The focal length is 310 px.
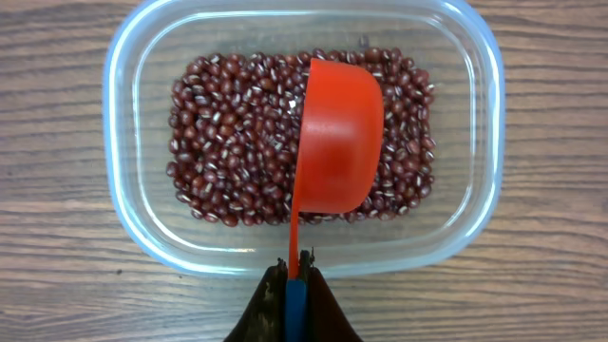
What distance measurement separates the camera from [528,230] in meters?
0.21

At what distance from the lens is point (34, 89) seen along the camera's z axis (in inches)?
7.23

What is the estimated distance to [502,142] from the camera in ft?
0.66

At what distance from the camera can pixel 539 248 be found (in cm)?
21.0

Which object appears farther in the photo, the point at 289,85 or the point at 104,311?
the point at 104,311

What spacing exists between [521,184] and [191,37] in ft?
0.77

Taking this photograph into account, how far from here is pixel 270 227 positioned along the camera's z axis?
0.647 feet

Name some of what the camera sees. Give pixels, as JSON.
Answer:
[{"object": "red scoop", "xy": [337, 134]}, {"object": "clear tub", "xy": [124, 191]}]

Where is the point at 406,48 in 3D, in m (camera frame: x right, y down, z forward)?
(0.066, -0.077, 0.195)

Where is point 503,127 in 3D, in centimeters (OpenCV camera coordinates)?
(13.2, -2.7, 20.0)

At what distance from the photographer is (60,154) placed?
0.19 meters

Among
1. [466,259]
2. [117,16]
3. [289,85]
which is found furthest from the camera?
[466,259]

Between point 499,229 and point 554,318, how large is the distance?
7.8 cm

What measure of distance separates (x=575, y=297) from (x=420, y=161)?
0.551 feet

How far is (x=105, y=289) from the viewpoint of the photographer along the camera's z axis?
19.4 cm

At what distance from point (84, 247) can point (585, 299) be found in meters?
0.34

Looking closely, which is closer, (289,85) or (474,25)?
(289,85)

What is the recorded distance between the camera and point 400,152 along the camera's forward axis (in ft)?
0.53
